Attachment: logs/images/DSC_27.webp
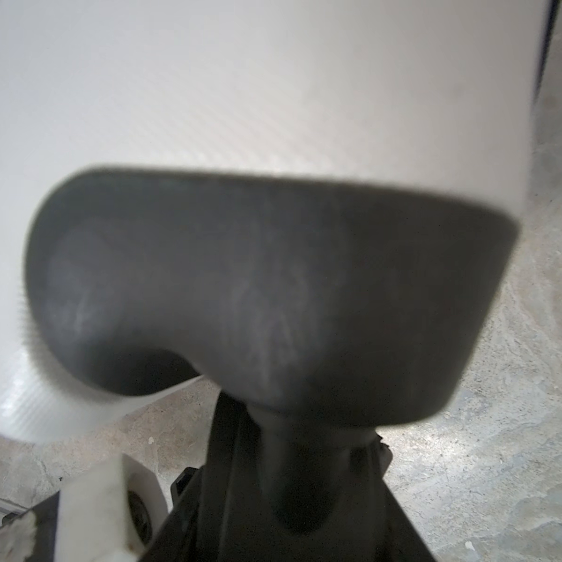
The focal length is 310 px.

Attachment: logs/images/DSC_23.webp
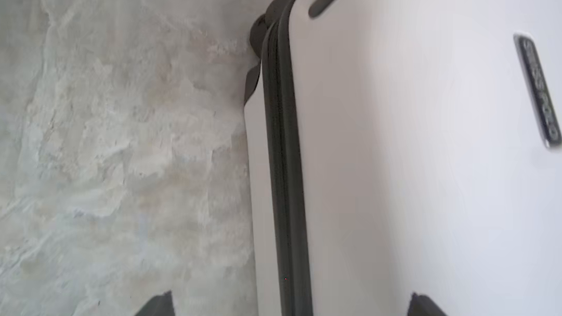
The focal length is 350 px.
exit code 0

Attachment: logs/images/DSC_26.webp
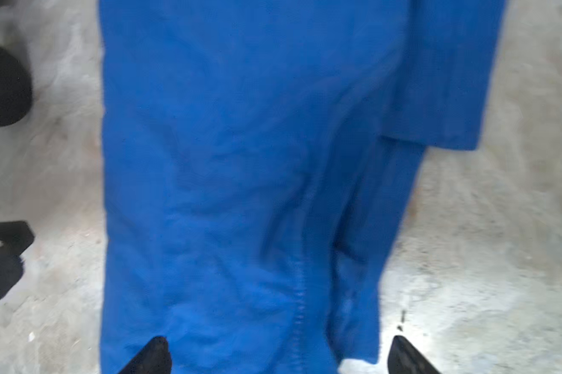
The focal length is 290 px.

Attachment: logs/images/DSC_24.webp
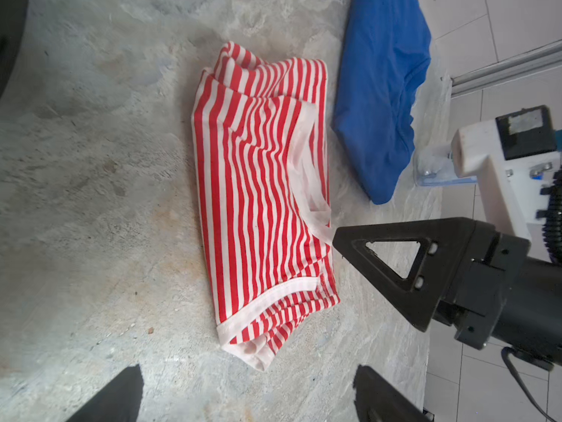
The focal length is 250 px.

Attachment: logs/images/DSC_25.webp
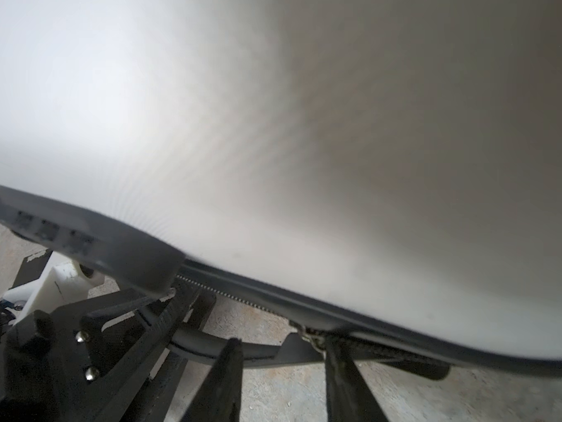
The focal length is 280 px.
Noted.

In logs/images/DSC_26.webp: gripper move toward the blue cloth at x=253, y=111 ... 0.008 meters left, 0.052 meters up, 0.093 meters forward.
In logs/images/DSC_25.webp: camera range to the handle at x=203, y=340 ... 0.158 meters.
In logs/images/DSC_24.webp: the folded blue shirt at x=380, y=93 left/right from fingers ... 0.163 meters right.
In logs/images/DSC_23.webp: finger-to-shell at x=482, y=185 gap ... 0.100 meters.
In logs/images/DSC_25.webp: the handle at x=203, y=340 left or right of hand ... Left.
